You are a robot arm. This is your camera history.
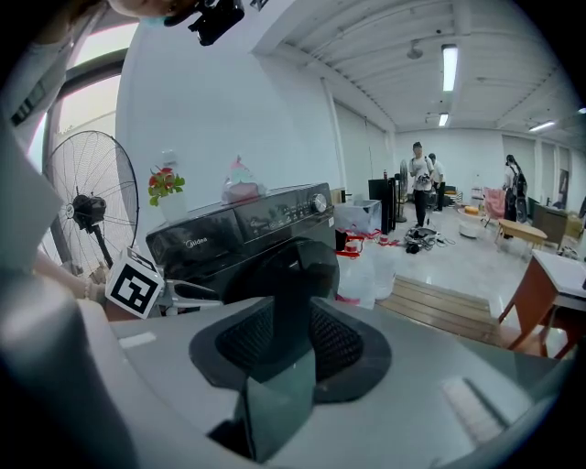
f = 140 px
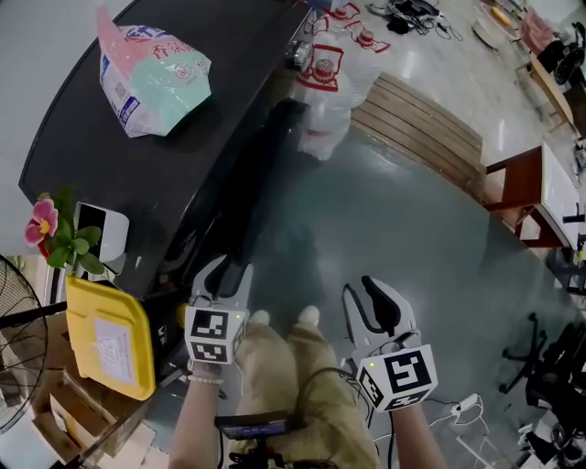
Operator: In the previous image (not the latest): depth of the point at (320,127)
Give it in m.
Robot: 1.51
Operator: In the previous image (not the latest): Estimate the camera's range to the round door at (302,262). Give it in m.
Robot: 0.41
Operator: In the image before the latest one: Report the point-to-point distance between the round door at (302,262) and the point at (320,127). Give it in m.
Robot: 1.81
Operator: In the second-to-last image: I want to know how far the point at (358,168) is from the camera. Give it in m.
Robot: 2.52
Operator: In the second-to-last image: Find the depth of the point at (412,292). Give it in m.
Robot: 0.93
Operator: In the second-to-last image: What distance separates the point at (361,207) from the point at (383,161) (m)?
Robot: 3.40
